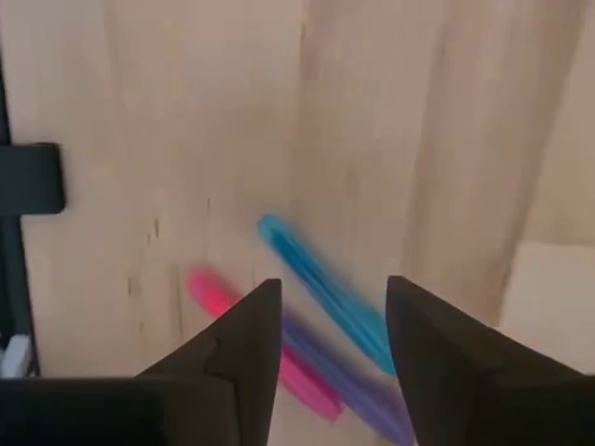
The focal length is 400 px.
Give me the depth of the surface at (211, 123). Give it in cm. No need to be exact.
around 15cm

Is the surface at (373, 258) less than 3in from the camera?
no

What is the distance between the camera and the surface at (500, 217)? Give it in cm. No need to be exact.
around 16cm

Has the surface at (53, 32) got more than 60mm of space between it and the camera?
yes

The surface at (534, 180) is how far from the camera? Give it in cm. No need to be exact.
around 15cm

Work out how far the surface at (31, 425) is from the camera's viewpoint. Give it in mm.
around 36mm

